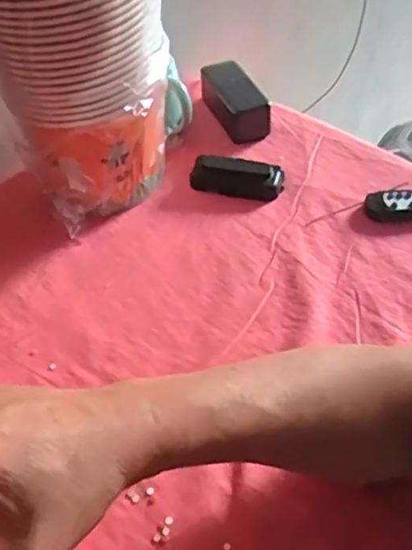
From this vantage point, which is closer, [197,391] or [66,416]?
[66,416]

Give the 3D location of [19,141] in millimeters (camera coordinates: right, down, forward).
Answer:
(-196, -140, 613)

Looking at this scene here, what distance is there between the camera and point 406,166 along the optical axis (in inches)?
28.83

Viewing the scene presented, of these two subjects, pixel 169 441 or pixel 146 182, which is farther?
pixel 146 182

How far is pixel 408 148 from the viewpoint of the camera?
1.503m

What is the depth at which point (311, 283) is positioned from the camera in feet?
1.949

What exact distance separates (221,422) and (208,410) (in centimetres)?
1.0

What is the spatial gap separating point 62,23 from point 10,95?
99 mm

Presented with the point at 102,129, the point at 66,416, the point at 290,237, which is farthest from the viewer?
the point at 290,237

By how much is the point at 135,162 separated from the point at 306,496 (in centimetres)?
38.1

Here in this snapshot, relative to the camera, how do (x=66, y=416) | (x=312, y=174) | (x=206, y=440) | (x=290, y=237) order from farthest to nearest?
(x=312, y=174), (x=290, y=237), (x=206, y=440), (x=66, y=416)

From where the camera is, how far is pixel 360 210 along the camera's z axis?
0.652 metres

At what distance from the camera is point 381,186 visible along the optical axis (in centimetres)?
69.2

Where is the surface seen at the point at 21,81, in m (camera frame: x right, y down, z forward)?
(-0.173, -0.182, 0.546)

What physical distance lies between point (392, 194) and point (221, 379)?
1.298 feet

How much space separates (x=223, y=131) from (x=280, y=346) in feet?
1.137

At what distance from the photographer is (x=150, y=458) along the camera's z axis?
312 millimetres

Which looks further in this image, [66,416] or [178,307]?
[178,307]

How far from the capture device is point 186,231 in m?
0.656

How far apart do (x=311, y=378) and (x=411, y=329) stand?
0.215 meters

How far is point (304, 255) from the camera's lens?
2.048 ft

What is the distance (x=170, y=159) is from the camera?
2.384ft

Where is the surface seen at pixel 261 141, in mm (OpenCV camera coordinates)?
(73, -174, 767)
